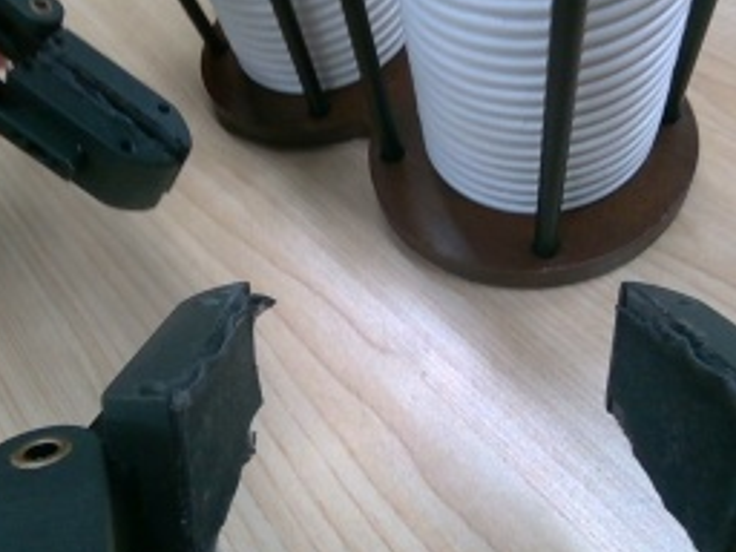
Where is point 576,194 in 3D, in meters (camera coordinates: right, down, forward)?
(0.063, -0.024, 0.186)

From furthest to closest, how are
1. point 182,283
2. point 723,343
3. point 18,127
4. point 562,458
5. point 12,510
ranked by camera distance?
point 182,283 → point 562,458 → point 18,127 → point 723,343 → point 12,510

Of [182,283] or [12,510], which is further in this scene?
[182,283]

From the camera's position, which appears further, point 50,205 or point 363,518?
point 50,205

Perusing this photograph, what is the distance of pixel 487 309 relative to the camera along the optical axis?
0.637ft

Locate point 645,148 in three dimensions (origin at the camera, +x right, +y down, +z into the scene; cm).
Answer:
(8.4, -3.9, 18.8)

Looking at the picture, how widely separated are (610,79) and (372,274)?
0.309ft

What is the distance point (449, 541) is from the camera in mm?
162

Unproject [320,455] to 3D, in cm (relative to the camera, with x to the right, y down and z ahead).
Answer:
(-1.4, 5.3, 18.2)

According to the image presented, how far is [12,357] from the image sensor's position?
0.224m

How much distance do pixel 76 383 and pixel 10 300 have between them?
52 mm

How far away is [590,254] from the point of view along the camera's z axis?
0.183 metres

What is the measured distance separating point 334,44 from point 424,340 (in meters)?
0.111

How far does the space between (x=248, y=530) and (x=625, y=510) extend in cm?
10.2

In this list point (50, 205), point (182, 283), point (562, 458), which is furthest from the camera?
point (50, 205)

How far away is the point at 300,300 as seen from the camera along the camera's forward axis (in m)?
0.211

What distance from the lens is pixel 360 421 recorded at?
185 mm

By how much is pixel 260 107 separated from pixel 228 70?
2.8 cm

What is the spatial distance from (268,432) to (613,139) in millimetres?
131

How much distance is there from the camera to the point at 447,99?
0.174 m

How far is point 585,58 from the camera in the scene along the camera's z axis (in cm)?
14.8

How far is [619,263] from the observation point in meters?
0.188

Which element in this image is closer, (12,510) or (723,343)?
(12,510)
